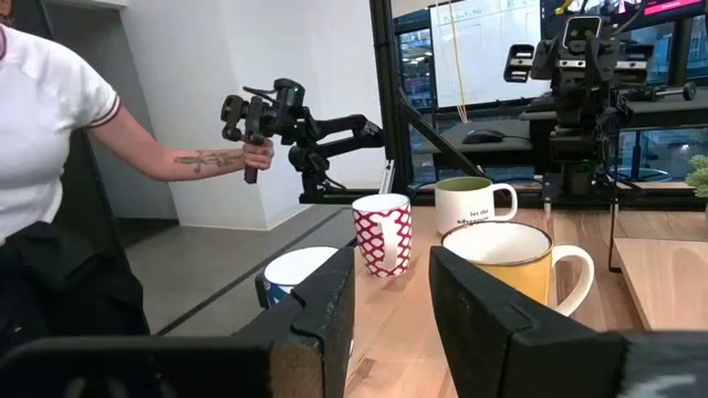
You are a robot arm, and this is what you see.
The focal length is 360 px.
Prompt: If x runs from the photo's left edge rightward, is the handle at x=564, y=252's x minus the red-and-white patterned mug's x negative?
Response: no

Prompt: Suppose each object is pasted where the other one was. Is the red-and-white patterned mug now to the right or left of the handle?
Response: right

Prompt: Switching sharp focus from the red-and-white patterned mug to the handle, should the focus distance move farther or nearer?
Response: nearer

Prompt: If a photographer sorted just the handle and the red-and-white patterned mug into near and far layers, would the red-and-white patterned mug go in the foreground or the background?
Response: the background

